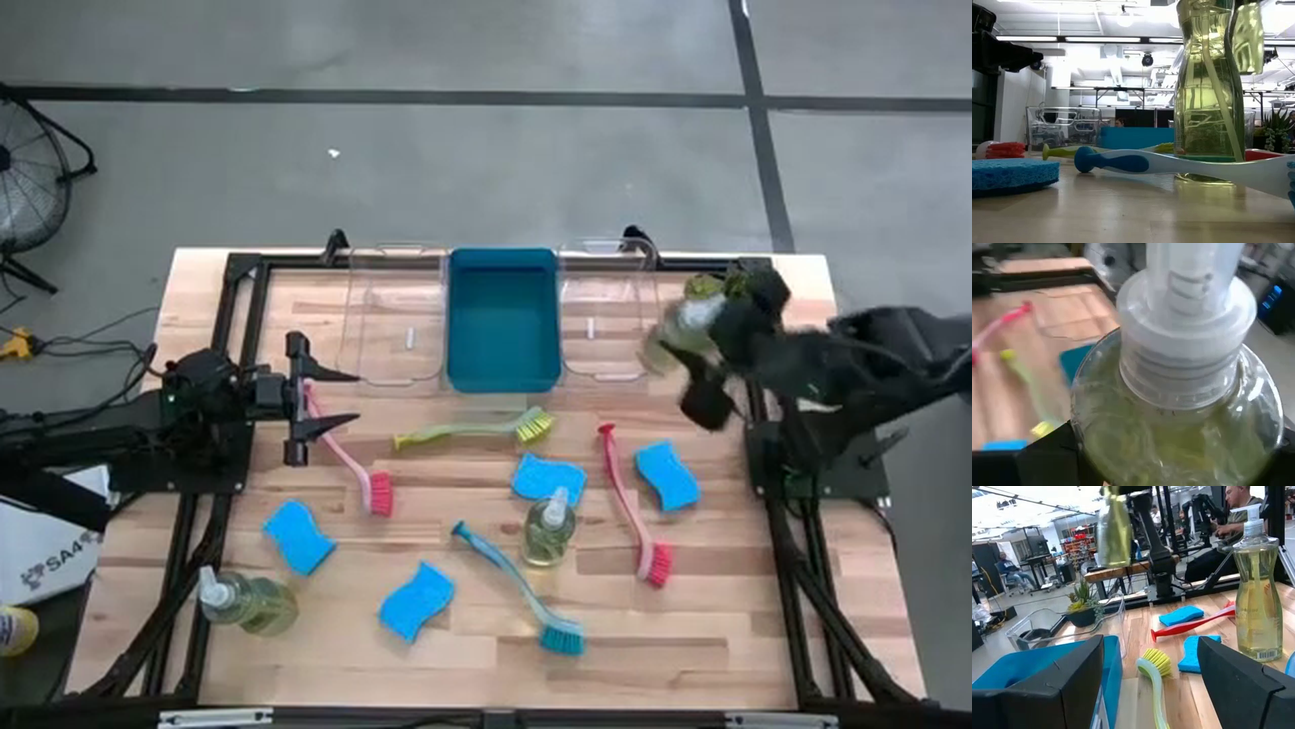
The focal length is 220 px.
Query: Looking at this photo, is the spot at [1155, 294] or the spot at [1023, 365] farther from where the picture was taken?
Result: spot at [1023, 365]
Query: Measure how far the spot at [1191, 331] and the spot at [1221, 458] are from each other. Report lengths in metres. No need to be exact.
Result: 0.04
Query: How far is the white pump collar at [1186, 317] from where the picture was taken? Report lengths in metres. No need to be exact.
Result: 0.06
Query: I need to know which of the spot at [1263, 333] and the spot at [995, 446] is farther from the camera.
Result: spot at [1263, 333]
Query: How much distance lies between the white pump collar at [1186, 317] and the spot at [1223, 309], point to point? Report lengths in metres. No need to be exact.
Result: 0.01
